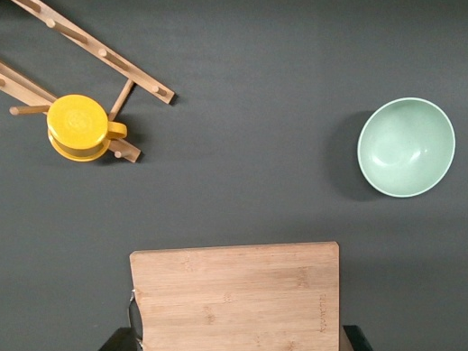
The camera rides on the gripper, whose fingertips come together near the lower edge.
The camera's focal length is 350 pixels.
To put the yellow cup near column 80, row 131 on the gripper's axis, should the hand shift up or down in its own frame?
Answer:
up
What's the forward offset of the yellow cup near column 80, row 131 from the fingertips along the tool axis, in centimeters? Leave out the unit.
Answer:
27.1
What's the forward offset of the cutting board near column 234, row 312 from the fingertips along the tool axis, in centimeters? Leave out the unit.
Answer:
40.1
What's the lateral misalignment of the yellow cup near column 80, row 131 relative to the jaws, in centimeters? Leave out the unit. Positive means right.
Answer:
-21.1
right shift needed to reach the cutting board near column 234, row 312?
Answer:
No.
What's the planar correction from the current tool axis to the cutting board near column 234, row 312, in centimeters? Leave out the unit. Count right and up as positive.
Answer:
-3.6, -13.1
